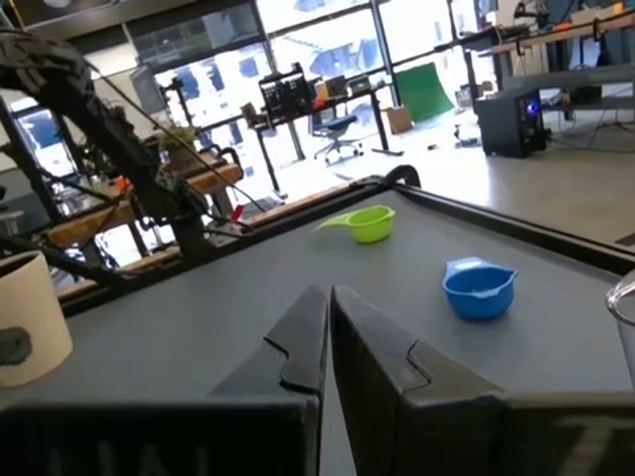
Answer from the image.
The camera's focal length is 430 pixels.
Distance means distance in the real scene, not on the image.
Euclidean distance the spot at pixel <578, 150> to the spot at pixel <275, 56>	2.65 m.
which nearer the spot at pixel <275, 56> vs the spot at pixel <343, 433>	The spot at pixel <343, 433>.
the spot at pixel <211, 40> range from camera	3.80 m.
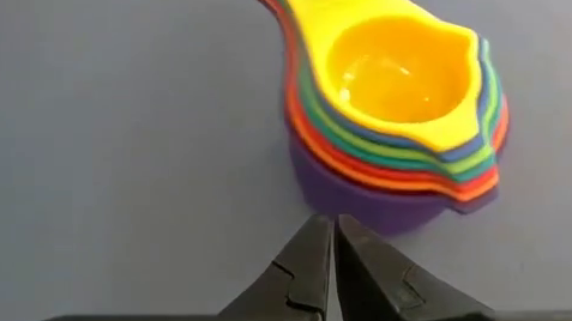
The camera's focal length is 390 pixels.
Euclidean distance the spot at pixel <306, 286> to the spot at pixel <521, 259>	0.14 m.
which nearer the spot at pixel <511, 96> vs the spot at pixel <150, 213>	The spot at pixel <150, 213>.
the spot at pixel <148, 290> range from camera	0.16 m.
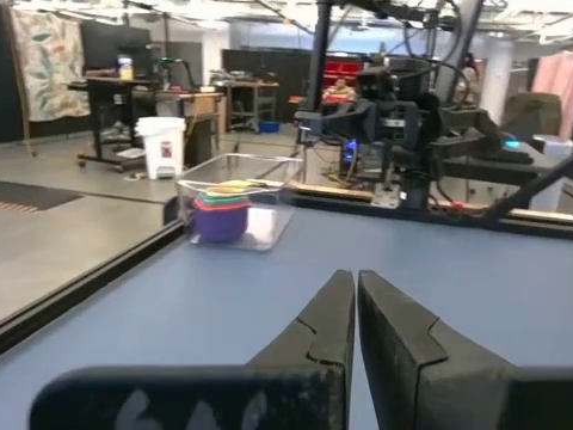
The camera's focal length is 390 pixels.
Euclidean distance the spot at pixel <24, 192> to the spot at pixel <173, 226>	3.64 m.
which nearer the spot at pixel <10, 202> vs the spot at pixel <28, 317>	The spot at pixel <28, 317>.
the spot at pixel <173, 226> range from camera	0.62 m.
